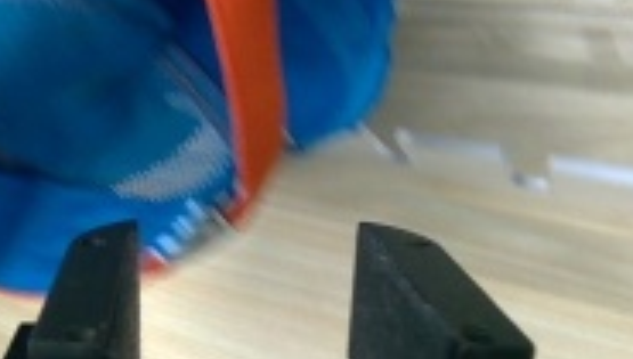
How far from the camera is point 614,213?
9.83 inches

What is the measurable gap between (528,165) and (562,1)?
55 mm

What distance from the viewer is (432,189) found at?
27.3 cm

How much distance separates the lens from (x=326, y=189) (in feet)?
0.946

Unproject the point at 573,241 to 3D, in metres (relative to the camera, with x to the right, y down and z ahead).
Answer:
(0.080, 0.020, 0.253)

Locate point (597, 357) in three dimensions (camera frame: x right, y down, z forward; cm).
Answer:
(8.6, 5.6, 24.6)

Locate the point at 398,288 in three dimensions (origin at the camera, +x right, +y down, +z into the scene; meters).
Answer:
(0.009, 0.013, 0.089)

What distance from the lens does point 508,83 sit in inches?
10.50

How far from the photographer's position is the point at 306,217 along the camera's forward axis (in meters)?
0.289

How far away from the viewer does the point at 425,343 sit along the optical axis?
0.261 ft

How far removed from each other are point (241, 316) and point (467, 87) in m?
0.119

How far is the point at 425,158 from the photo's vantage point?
27.5 cm

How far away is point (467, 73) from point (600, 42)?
0.134 ft

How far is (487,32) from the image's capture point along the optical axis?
0.892 feet

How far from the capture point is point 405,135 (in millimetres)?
272
